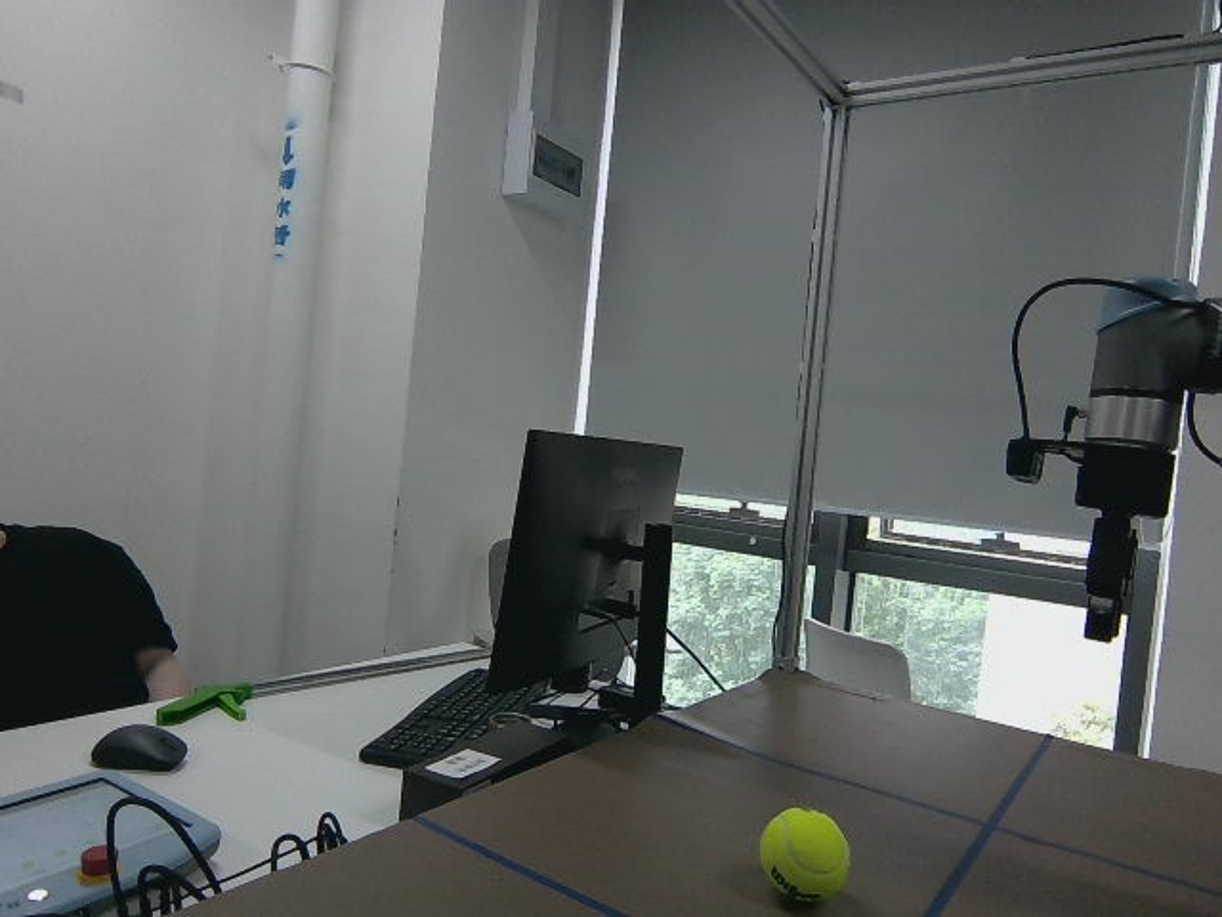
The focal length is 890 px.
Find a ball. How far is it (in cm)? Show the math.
Pixel: (804, 845)
Edges: (760, 854), (848, 854)
Span in the image = 848 - 760 = 88 px
Actual span ≈ 6.7 cm
Depth = focal length * actual span / span in the image = 890 * 6.7 / 88 = 67.8 cm
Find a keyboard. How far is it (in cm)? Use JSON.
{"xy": [461, 711], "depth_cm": 133.1}
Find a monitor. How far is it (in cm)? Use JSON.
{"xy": [587, 564], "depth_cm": 119.8}
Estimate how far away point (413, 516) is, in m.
2.438
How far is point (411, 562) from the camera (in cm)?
244.5
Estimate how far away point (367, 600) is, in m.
2.420
